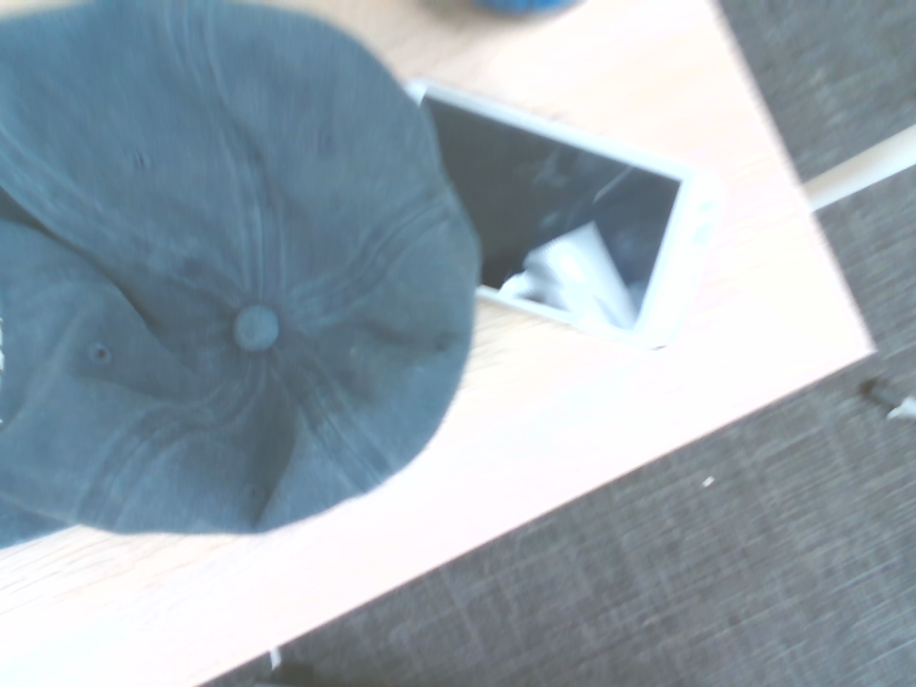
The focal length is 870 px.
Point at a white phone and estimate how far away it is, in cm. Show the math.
Position in the image: (593, 225)
Edges: (512, 307), (570, 127)
Span in the image = sqrt((570 - 512)^2 + (307 - 127)^2) = 189 px
Real span ≈ 6.8 cm
Depth = focal length * real span / span in the image = 870 * 6.8 / 189 = 31.3 cm
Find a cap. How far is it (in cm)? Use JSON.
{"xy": [239, 256], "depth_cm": 30.5}
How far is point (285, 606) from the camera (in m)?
0.319
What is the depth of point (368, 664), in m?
1.040
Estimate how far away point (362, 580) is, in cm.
32.0
